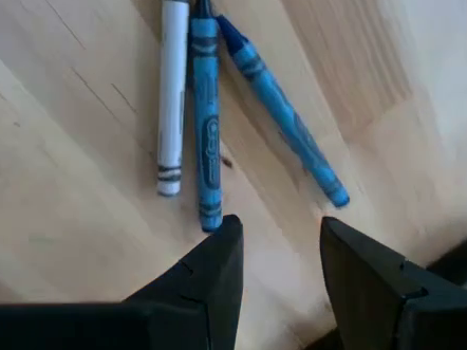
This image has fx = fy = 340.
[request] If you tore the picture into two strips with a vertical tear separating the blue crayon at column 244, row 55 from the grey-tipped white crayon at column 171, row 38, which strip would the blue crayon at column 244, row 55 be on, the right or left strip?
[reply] Right.
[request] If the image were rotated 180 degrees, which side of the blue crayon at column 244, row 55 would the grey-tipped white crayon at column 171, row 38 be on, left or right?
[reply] Right.
